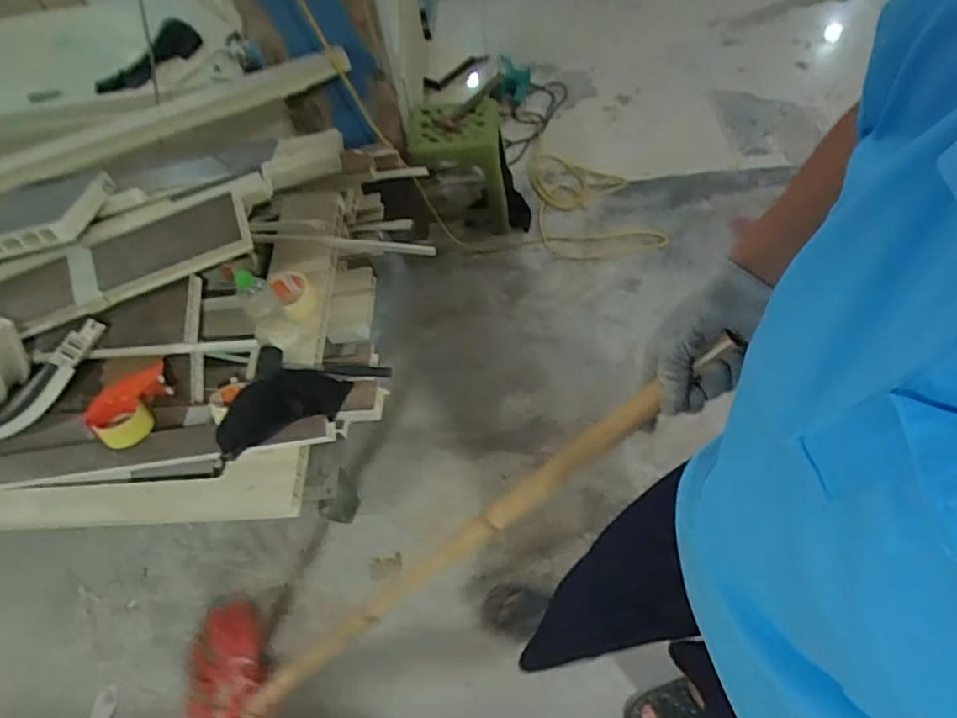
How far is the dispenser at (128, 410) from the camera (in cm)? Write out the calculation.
Edge pixels: (90, 430), (173, 389)
Physical size: about 17.5 cm
Size in pixels = sqrt((173 - 90)^2 + (430 - 389)^2) = 93 px
Focal length: about 580 px
Depth = focal length * physical size / size in pixels = 580 * 17.5 / 93 = 109.1 cm
